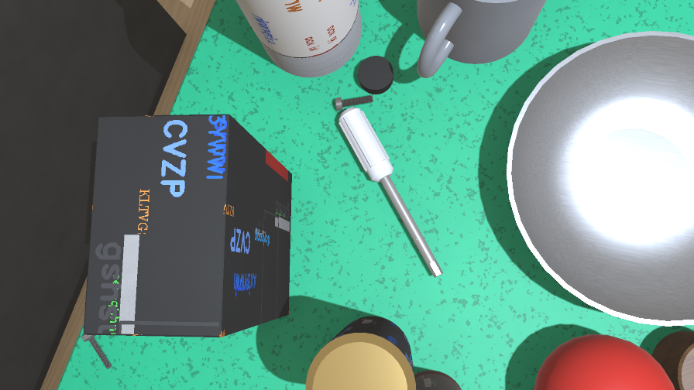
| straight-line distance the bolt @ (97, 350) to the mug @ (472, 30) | 338 millimeters |
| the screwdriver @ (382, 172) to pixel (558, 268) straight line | 130 millimeters |
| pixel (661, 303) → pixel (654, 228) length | 55 millimeters |
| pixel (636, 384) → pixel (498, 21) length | 223 millimeters |
